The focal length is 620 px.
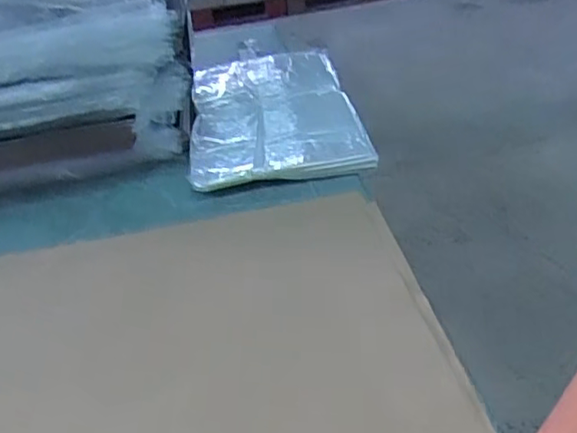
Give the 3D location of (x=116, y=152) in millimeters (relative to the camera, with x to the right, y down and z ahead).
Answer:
(-248, -92, 887)

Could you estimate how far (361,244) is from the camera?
67.3cm

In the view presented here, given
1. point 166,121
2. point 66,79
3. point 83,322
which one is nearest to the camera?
point 83,322

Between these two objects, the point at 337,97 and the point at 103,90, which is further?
the point at 337,97

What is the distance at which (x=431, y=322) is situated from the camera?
0.57 meters

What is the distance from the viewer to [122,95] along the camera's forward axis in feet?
2.71

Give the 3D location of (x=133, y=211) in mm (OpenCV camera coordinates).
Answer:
(-211, -7, 841)

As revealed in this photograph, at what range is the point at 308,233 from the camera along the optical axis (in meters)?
0.69

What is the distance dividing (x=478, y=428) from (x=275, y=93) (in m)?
0.68

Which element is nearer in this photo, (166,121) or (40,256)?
(40,256)

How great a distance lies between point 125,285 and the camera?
0.61 m

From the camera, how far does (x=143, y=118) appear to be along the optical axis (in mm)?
866

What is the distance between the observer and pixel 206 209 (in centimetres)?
81.9

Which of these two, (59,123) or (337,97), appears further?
(337,97)

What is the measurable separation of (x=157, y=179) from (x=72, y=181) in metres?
0.13

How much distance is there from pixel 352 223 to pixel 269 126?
29.8 centimetres

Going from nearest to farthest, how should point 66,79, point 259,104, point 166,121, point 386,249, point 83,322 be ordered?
point 83,322 → point 386,249 → point 66,79 → point 166,121 → point 259,104

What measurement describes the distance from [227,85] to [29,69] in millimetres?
380

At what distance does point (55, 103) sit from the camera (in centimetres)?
81.5

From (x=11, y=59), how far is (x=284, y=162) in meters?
0.39

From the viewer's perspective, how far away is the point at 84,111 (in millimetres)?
815

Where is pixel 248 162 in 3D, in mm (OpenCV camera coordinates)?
(-56, -75, 855)

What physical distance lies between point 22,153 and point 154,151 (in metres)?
0.19
